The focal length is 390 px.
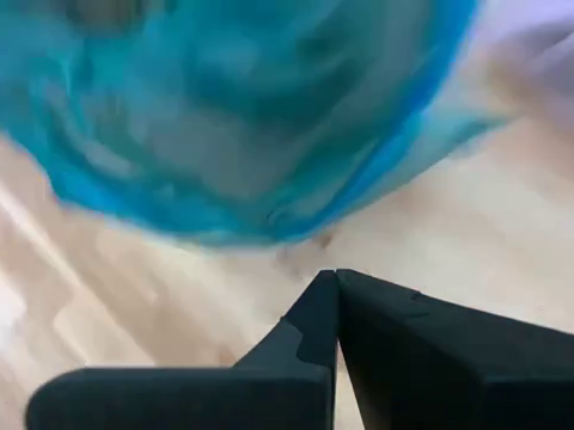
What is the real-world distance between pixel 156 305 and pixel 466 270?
0.268m

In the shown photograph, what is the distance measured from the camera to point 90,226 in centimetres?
39.9

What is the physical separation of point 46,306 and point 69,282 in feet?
0.116

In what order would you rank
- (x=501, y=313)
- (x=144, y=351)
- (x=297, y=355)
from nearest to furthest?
(x=297, y=355) → (x=501, y=313) → (x=144, y=351)

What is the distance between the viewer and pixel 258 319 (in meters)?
0.327

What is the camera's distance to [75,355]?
0.371 m

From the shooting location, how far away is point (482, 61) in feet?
1.044

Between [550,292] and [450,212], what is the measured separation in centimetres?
8.8

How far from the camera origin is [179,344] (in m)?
0.343

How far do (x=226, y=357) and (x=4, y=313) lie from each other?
257 millimetres

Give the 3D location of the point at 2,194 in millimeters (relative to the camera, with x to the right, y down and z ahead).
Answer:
(-322, -24, 444)

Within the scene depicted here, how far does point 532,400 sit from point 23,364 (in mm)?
468

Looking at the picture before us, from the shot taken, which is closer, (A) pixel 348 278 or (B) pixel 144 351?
(A) pixel 348 278

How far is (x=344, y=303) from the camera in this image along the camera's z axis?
0.295ft

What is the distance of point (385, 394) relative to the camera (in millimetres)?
70

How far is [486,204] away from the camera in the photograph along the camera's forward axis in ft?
0.960

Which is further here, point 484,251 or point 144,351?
point 144,351

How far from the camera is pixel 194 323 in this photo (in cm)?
34.3

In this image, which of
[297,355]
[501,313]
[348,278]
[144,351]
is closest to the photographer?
[297,355]

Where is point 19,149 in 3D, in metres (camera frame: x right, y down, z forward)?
(-0.308, -0.075, 0.451)

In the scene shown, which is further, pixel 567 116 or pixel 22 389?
pixel 22 389

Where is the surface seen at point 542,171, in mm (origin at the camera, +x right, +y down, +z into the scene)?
(193, -33, 286)

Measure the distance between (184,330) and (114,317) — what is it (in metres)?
0.077
